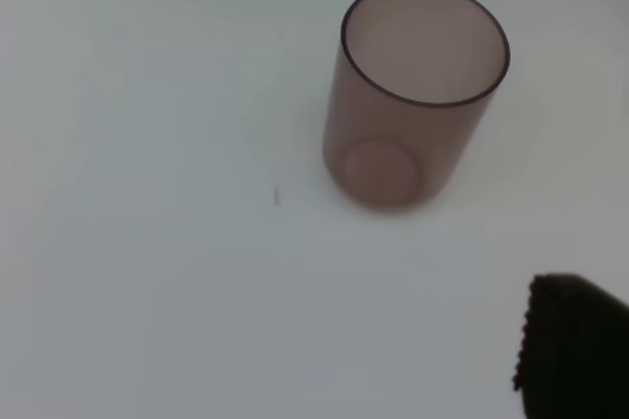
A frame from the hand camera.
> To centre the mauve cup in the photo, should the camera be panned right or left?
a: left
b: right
b
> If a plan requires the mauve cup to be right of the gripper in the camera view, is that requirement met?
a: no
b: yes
b
